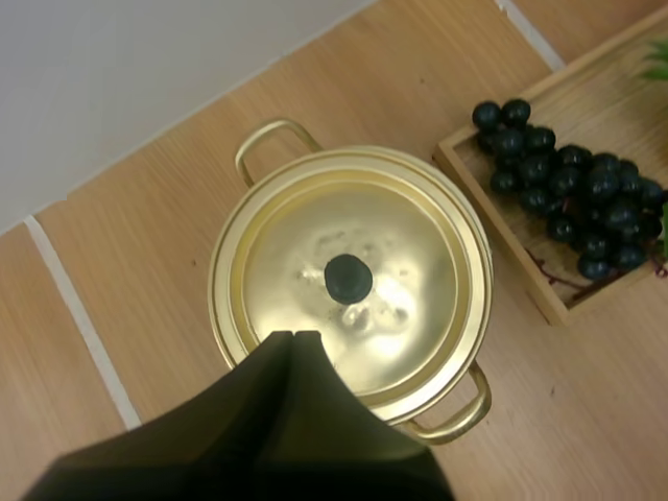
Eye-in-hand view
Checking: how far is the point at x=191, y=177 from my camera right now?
34.8 centimetres
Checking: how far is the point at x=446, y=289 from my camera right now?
25.0 centimetres
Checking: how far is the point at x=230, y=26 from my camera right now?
29.6 centimetres
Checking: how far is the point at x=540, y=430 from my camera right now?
29.5 centimetres
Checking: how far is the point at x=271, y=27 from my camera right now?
32.1 centimetres
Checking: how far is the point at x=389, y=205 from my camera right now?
25.9 centimetres
